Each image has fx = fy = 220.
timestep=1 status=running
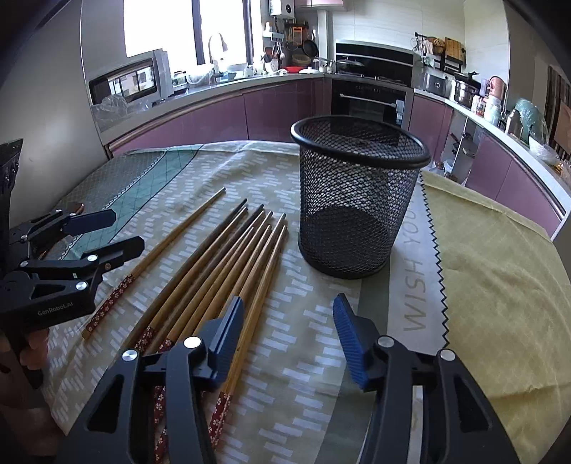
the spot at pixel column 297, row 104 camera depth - 58.3 inches.
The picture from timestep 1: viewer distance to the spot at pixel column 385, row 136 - 5.2 inches.
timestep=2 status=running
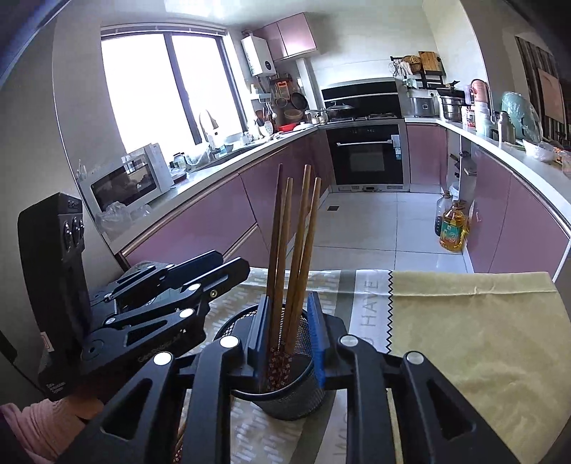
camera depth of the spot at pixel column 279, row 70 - 84.8 inches.
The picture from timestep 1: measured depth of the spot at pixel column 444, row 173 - 48.5 inches.
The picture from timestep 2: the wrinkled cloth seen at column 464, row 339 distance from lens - 6.8 inches.
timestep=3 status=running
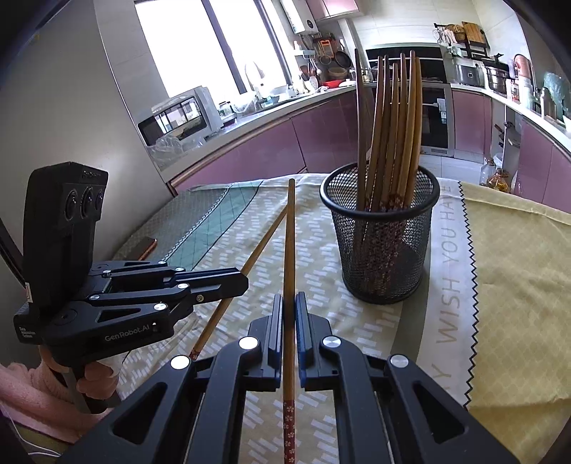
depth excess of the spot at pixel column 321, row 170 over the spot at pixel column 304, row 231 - 42.4 inches.
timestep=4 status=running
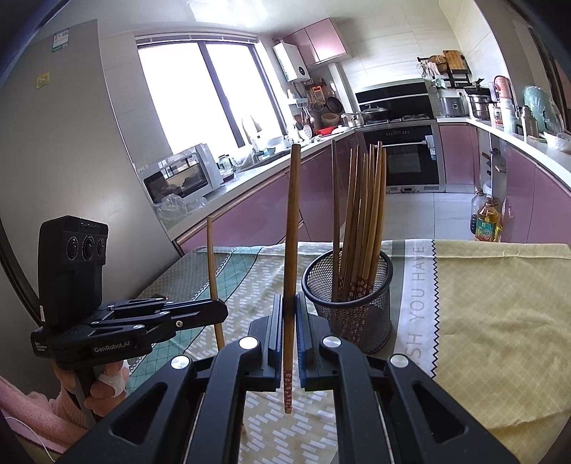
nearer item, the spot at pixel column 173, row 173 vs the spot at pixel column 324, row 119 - The spot at pixel column 173, row 173.
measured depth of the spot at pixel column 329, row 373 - 2.7 inches.
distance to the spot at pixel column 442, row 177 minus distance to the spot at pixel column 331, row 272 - 60.0 inches.
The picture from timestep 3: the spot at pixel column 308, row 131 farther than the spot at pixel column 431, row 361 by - 41.2 inches.
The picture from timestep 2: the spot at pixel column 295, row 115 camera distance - 91.8 inches.
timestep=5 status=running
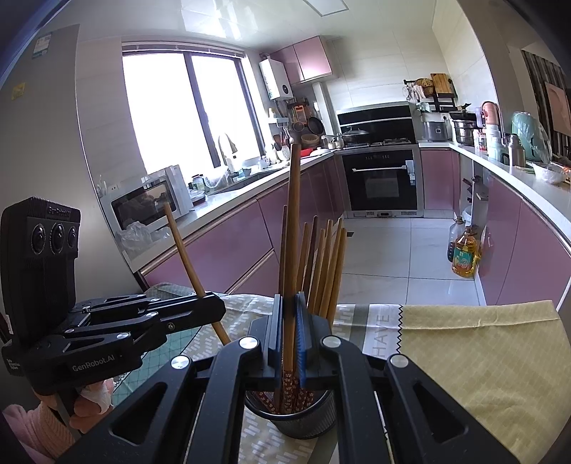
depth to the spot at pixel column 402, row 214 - 83.6 inches.
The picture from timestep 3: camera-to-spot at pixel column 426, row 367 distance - 4.7 inches.
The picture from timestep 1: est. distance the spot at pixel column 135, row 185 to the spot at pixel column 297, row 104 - 63.6 inches.
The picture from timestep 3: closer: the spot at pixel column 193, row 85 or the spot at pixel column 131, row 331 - The spot at pixel column 131, row 331.
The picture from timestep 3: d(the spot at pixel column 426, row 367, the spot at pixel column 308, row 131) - 51.3 inches.
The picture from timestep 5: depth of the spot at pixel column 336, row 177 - 88.1 inches.
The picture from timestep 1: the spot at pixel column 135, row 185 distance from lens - 11.4 inches.
